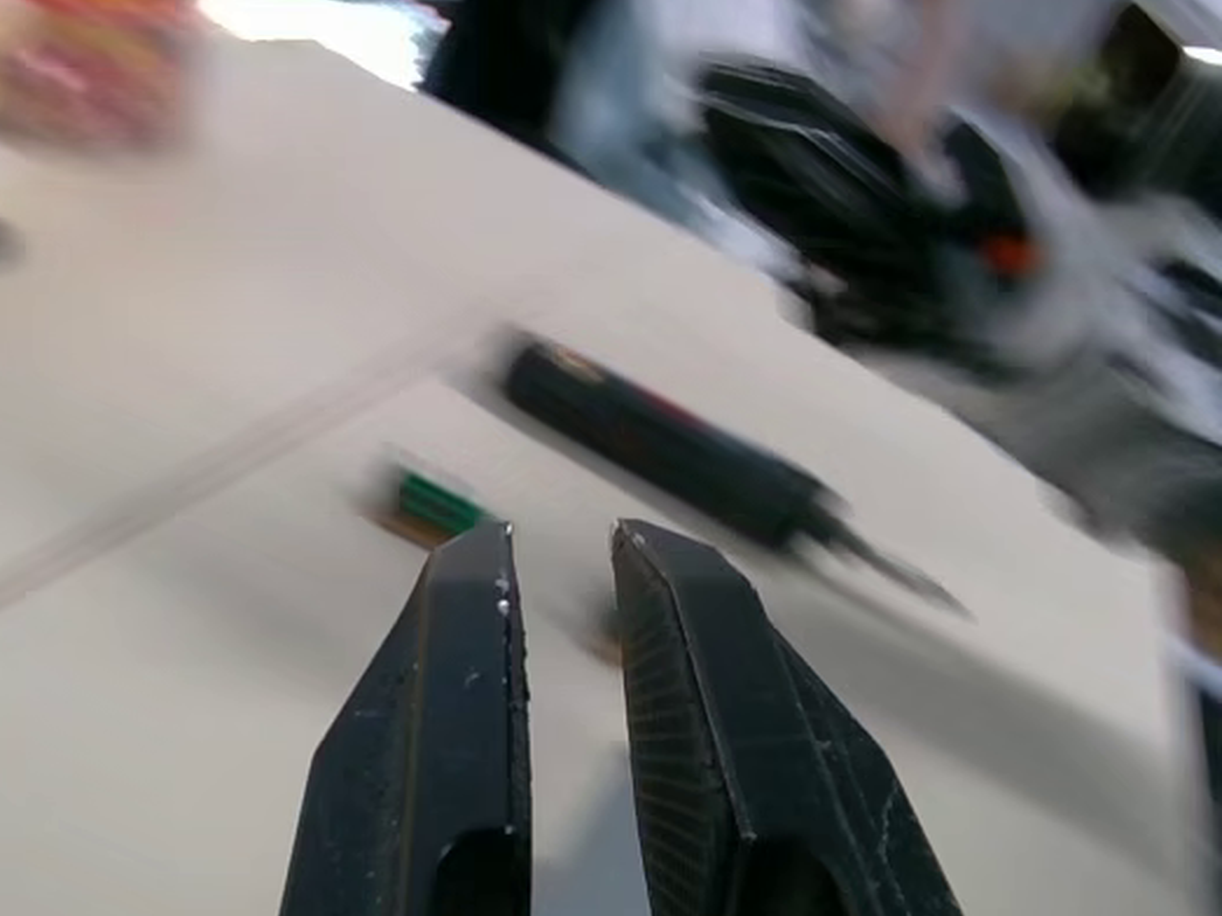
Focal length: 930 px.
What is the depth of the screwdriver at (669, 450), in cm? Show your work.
Physical size: about 22.6 cm
Edges: (508, 369), (948, 592)
Apparent size = sqrt((948 - 508)^2 + (592 - 369)^2) = 493 px
Depth = focal length * physical size / apparent size = 930 * 22.6 / 493 = 42.6 cm
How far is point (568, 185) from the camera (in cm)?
71.6
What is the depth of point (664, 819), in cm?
7.2
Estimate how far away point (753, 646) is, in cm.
7.2
